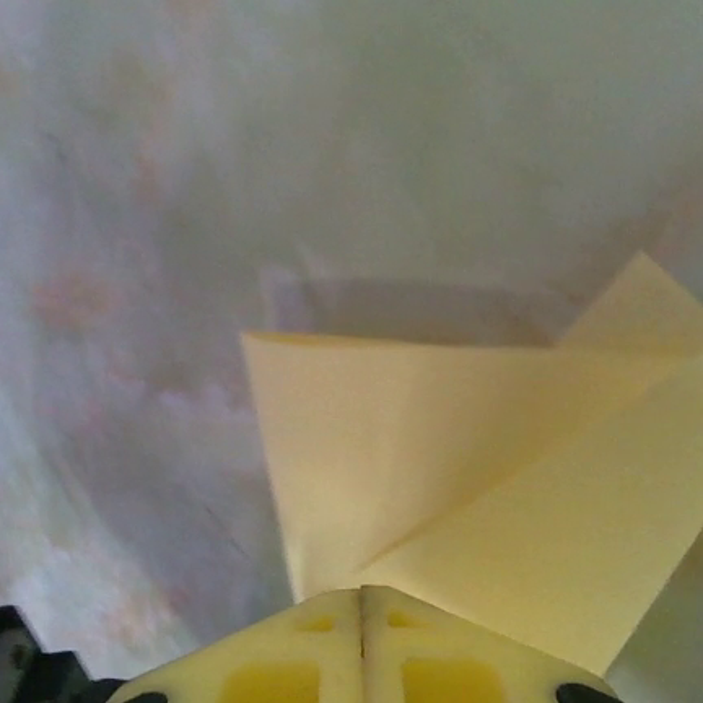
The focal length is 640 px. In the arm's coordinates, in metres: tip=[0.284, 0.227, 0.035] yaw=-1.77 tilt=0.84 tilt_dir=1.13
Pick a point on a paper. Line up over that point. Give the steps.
Paper: at (475, 454)
Where the gripper would land: (452, 565)
Offset right in the picture ≈ 0.005 m
Offset up in the picture ≈ 0.021 m
Picture right, in the arm's axes = (cos(yaw), sin(yaw)) = (cos(-1.77), sin(-1.77)) = (-0.198, -0.980)
Picture up, in the arm's axes = (-sin(yaw), cos(yaw)) = (0.980, -0.198)
Move = offset right * picture right + offset up * picture up = 0.005 * (-0.198, -0.980) + 0.021 * (0.980, -0.198) = (0.020, -0.009) m
New position = tip + move = (0.284, 0.227) + (0.020, -0.009) = (0.304, 0.218) m
Length of the move = sqrt(0.020^2 + (-0.009)^2) = 0.022 m
Already lined up (within 0.02 m)? 0.022 >= 0.02, so no
